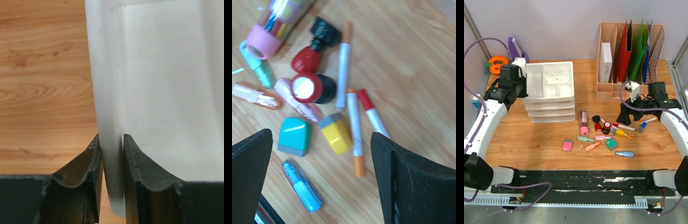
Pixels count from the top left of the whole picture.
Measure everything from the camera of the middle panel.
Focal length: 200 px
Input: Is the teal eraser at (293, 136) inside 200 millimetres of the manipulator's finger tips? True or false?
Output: true
